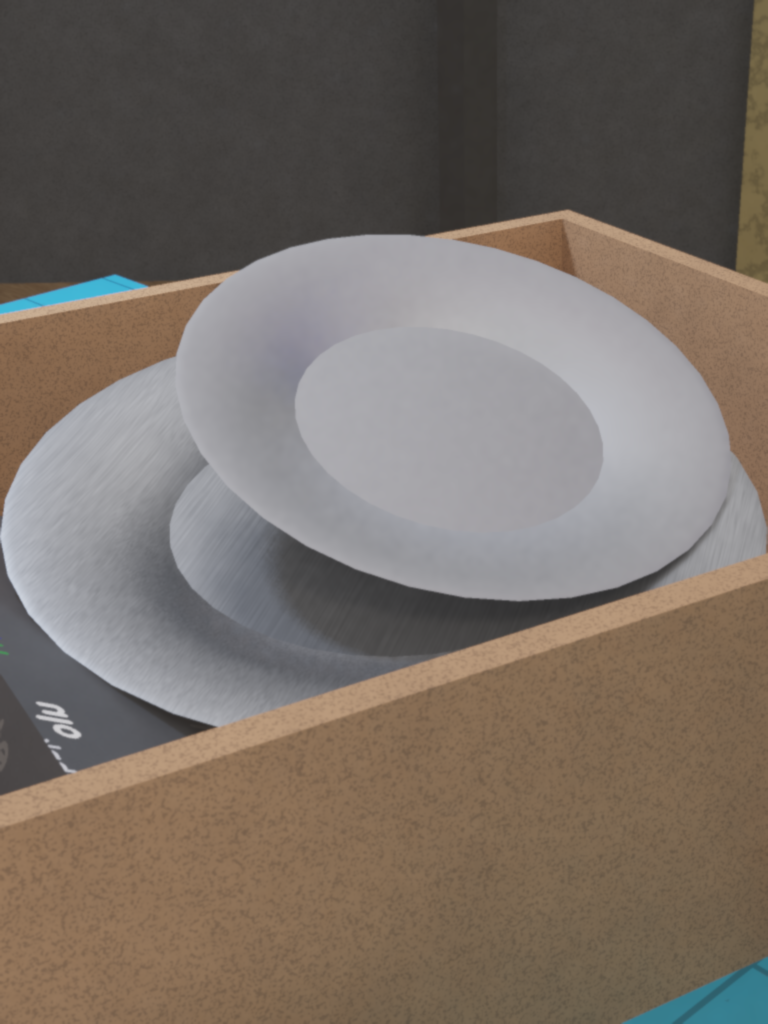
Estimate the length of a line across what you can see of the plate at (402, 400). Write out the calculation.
Actual size ≈ 17.9 cm
Edge pixels: (184, 330), (721, 504)
Size in pixels = √((721 - 184)² + (504 - 330)²) = 564 px
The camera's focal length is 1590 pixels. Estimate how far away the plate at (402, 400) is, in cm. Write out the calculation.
Depth = focal length × actual size / size in pixels = 1590 × 17.9 / 564 = 50.5 cm
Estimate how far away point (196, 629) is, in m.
0.447
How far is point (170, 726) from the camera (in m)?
0.410
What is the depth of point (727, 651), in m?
0.381
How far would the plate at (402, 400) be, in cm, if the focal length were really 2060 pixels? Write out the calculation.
Depth = focal length × actual size / size in pixels = 2060 × 17.9 / 564 = 65.4 cm
